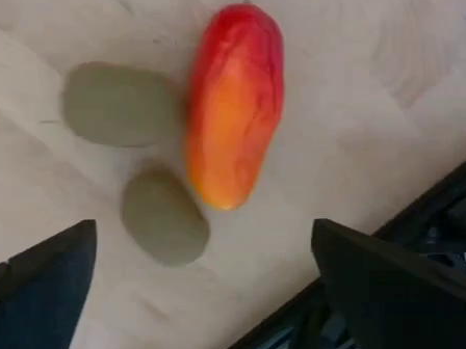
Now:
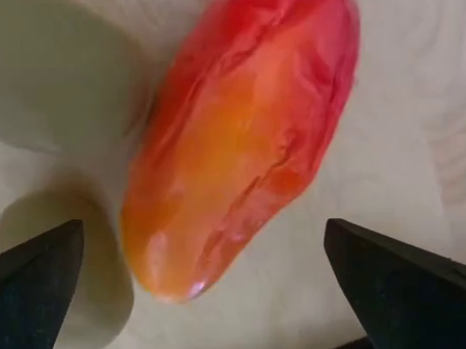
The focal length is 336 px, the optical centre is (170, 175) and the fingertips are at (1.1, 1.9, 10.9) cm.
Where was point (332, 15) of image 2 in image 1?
[256, 33]
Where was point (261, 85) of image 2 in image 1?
[234, 78]
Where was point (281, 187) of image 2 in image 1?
[263, 125]
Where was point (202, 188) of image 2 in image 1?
[222, 139]
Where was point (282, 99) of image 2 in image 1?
[246, 81]
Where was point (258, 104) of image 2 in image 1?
[235, 88]
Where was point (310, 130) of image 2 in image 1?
[267, 91]
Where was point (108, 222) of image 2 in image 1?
[180, 181]
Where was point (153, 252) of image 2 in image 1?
[208, 184]
